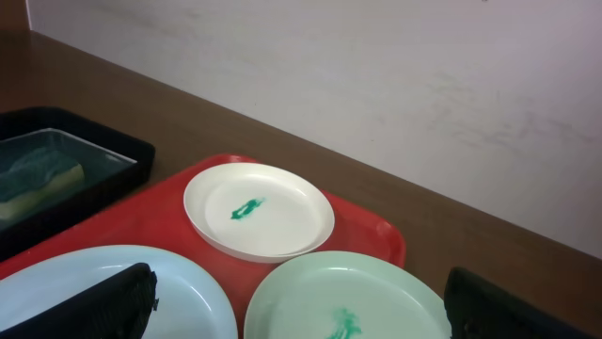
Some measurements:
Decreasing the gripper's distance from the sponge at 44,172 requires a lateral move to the left.
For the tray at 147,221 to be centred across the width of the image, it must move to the right.
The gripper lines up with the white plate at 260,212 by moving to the left.
